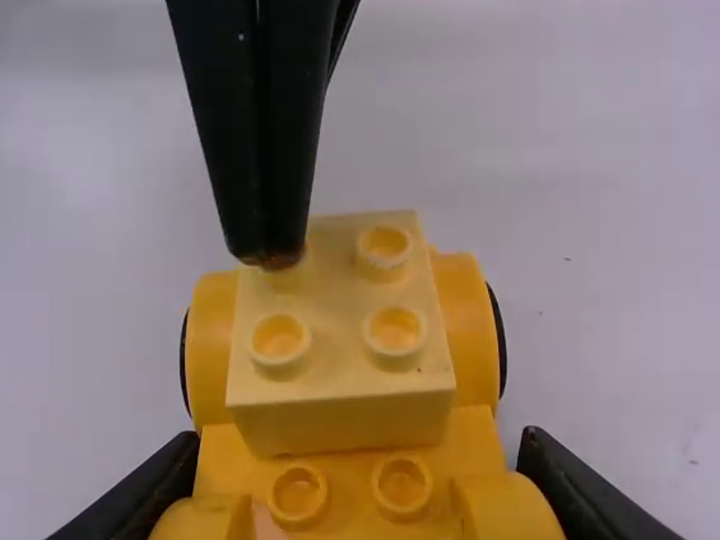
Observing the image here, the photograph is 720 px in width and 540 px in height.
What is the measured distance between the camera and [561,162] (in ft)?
0.57

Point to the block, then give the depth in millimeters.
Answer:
[340,413], 74 millimeters

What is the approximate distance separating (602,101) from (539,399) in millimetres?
141

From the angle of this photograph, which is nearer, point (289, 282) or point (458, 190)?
point (289, 282)

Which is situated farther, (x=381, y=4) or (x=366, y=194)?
(x=381, y=4)

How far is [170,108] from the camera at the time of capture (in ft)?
0.70

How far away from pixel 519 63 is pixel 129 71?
7.21 inches

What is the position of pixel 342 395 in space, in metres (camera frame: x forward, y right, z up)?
(0.072, -0.003, -0.018)

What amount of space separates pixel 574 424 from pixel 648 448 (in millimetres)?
15

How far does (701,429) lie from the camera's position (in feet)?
0.35

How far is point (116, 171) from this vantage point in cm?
18.3

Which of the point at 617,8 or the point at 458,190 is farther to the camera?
the point at 617,8

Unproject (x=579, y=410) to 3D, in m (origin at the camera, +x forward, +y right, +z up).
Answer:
(0.111, 0.049, -0.032)

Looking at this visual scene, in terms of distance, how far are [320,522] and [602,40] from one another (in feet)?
0.82

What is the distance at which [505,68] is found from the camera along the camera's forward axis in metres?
0.22

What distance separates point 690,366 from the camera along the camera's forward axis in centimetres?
11.7

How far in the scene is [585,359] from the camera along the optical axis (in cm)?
12.0

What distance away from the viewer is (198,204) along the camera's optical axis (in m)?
0.17
